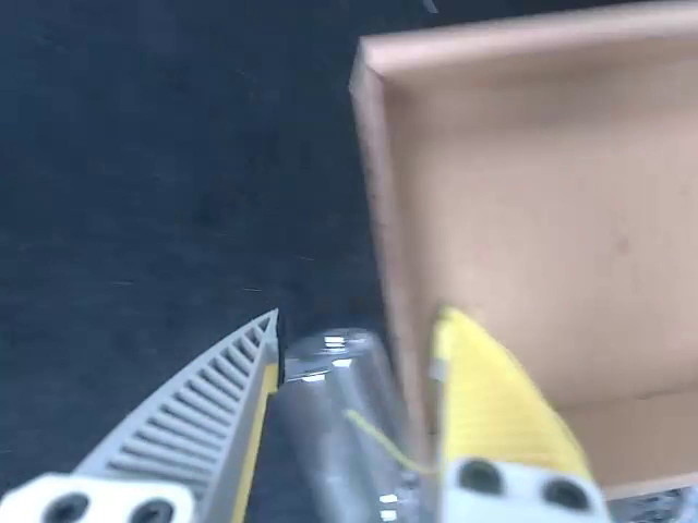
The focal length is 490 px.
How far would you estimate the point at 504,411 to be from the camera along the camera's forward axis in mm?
96

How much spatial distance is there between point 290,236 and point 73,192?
3.24 inches

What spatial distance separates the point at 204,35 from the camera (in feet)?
0.590

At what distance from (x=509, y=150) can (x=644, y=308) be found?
0.088 meters

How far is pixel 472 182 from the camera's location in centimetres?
19.5

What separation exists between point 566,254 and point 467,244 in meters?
0.041

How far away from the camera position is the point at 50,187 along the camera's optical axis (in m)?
0.185

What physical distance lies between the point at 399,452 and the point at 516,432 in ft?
0.432

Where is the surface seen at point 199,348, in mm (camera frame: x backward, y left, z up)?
(-199, 55, -38)

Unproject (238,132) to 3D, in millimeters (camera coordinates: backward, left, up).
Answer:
(-186, 36, 46)

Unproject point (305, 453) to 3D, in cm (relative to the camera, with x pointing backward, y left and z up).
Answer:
(-21.0, 1.3, -8.4)

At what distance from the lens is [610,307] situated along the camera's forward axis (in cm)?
20.5

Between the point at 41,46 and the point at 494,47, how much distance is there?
6.15 inches

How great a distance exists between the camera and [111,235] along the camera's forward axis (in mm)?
189

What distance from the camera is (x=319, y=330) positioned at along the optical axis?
0.658ft

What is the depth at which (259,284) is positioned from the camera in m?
0.196

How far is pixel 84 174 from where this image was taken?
185 mm

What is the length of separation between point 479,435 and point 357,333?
0.113 m
